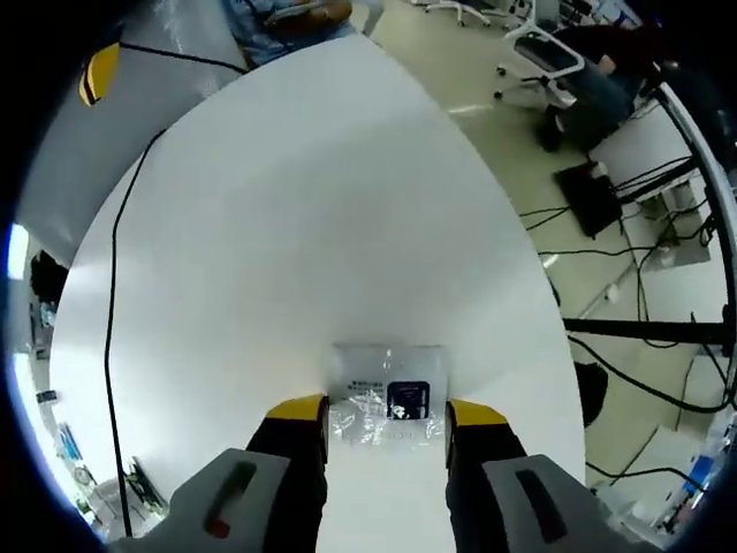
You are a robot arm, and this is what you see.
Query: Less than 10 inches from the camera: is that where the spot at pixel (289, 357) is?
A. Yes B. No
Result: A
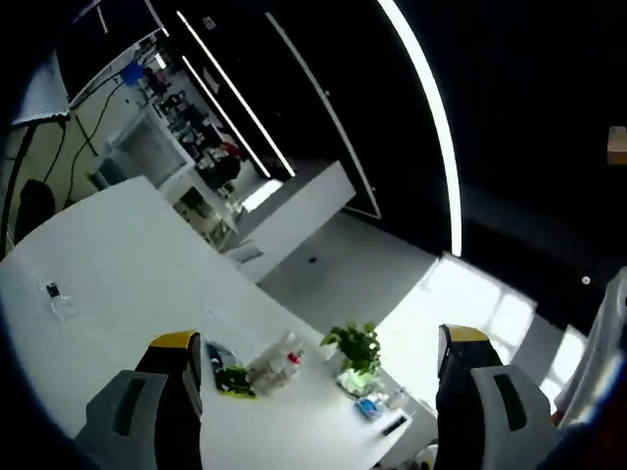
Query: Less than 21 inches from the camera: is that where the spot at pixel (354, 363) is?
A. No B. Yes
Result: A
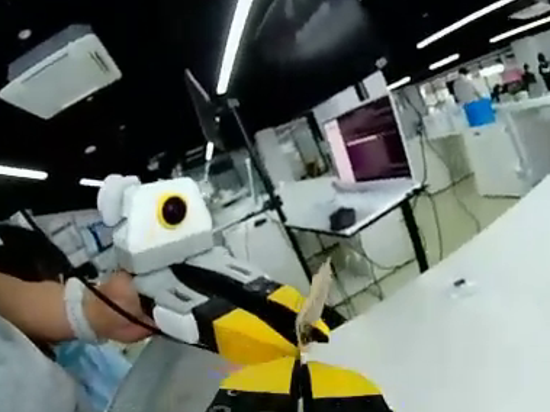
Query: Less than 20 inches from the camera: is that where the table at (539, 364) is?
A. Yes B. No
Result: A
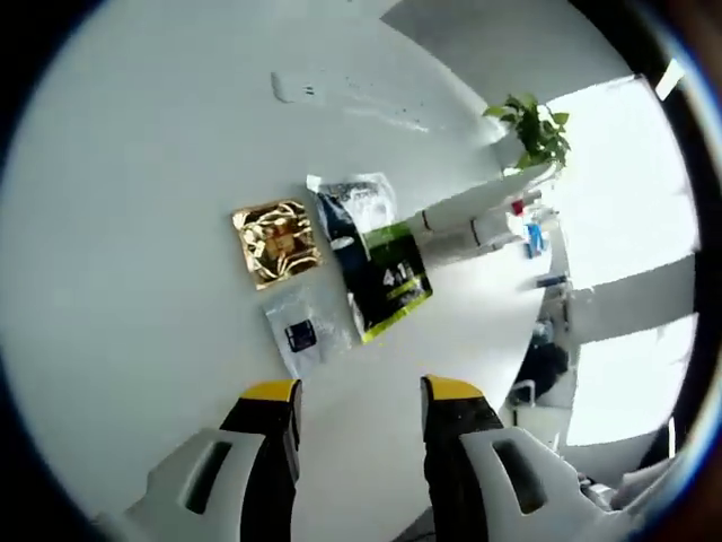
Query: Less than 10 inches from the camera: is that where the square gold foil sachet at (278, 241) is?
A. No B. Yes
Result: B
